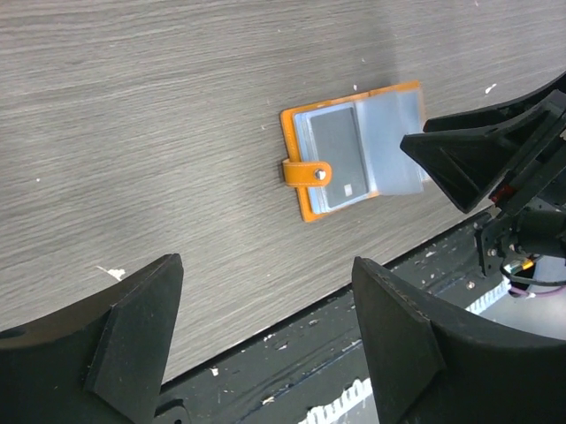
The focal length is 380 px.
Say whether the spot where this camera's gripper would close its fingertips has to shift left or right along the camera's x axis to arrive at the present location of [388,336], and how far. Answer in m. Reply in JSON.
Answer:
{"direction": "right", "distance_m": 0.036}

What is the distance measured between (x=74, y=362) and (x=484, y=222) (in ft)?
1.781

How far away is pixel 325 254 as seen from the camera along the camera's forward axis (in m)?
0.379

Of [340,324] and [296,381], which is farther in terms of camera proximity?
[340,324]

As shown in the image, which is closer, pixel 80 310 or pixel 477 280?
pixel 80 310

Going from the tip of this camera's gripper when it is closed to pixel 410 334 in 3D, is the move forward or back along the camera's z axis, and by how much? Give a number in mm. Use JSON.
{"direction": "back", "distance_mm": 59}

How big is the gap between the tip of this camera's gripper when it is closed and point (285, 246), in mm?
204

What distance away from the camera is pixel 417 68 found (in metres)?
0.428

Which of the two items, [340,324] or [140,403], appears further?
[340,324]

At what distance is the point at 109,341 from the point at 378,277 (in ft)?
0.249

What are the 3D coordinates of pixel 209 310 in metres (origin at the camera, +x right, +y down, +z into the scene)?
(-0.062, 0.083, 0.318)

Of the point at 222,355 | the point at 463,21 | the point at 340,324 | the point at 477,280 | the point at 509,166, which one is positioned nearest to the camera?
the point at 509,166

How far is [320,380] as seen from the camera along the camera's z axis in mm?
384

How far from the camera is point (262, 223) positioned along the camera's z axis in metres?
0.338

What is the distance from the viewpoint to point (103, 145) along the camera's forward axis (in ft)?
0.867

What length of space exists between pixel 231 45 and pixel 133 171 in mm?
130

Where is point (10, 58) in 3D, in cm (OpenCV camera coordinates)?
(-17.1, -9.6, 23.2)

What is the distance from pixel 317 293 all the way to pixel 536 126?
9.01 inches

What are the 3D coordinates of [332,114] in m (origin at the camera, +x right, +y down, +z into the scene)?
(0.045, -0.091, 0.356)

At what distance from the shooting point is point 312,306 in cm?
37.9

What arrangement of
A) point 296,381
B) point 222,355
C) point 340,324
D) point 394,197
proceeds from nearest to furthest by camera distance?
point 222,355, point 296,381, point 340,324, point 394,197

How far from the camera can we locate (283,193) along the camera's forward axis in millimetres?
347

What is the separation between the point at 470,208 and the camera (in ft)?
0.965

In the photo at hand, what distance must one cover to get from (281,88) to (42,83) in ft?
0.603

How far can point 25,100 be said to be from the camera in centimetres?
23.8

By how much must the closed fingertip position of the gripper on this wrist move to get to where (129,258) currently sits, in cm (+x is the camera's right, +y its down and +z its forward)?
(-10.7, 1.6, 13.1)

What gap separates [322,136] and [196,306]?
0.610ft
